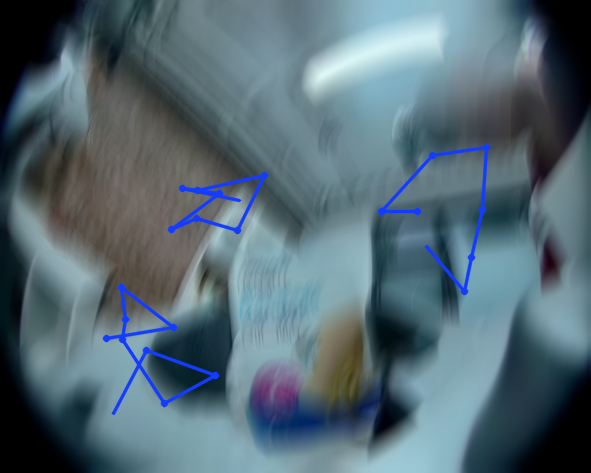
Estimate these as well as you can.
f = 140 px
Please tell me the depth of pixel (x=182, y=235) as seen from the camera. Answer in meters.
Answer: About 1.07 m from the camera.
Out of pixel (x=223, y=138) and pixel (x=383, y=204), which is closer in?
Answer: That would be pixel (x=223, y=138).
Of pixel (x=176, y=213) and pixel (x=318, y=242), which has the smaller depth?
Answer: Pixel (x=176, y=213) is in front.
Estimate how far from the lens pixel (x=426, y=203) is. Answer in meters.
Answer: Roughly 1.52 m from the viewpoint.
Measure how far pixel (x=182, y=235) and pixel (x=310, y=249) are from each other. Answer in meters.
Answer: It's about 1.68 m.
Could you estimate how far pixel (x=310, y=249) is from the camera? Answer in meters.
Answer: Around 2.17 m.
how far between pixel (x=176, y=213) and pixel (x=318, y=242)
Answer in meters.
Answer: Looks like 1.86 m.
